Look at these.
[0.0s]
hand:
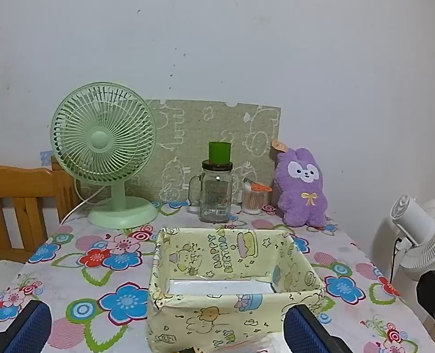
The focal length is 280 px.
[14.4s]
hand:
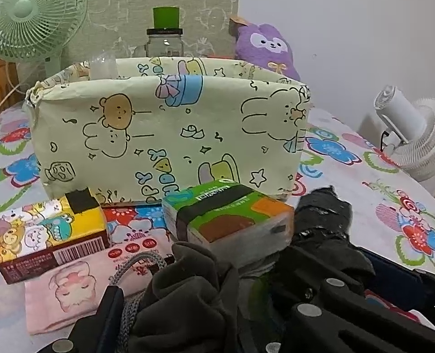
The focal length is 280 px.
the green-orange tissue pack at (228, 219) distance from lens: 14 cm
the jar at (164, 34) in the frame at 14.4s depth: 48 cm
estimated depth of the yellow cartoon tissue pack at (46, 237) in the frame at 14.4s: 13 cm
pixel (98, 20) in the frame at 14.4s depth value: 55 cm
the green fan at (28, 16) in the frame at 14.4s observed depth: 33 cm
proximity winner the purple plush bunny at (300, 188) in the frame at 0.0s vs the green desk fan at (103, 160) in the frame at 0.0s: The green desk fan
